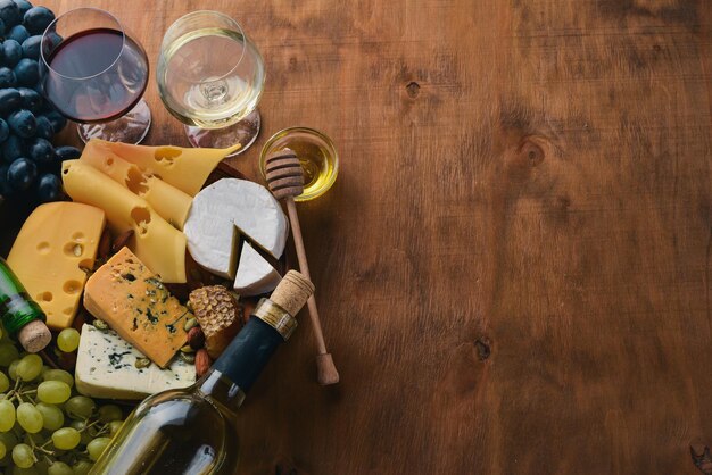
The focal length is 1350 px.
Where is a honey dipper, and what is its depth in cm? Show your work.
Position in the image: (290, 189)
Endpoints: (279, 150), (329, 382)
Span in the image = √((329 − 279)² + (382 − 150)²) = 237 px
Real span ≈ 18.2 cm
Depth = focal length × real span / span in the image = 1350 × 18.2 / 237 = 103.7 cm
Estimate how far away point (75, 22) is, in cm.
102.3
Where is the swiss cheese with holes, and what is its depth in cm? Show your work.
Position in the image: (170, 161)
Endpoints: (88, 146), (214, 168)
Span in the image = √((214 − 88)² + (168 − 146)²) = 128 px
Real span ≈ 9.9 cm
Depth = focal length × real span / span in the image = 1350 × 9.9 / 128 = 104.4 cm
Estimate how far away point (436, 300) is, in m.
1.06
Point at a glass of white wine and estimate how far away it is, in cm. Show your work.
Position in the image: (212, 80)
Endpoints: (191, 13), (233, 153)
Span in the image = √((233 − 191)² + (153 − 13)²) = 146 px
Real span ≈ 11.4 cm
Depth = focal length × real span / span in the image = 1350 × 11.4 / 146 = 105.4 cm
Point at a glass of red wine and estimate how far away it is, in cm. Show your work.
Position in the image: (96, 75)
Endpoints: (65, 14), (130, 142)
Span in the image = √((130 − 65)² + (142 − 14)²) = 144 px
Real span ≈ 10.9 cm
Depth = focal length × real span / span in the image = 1350 × 10.9 / 144 = 102.2 cm
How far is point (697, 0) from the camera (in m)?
1.14
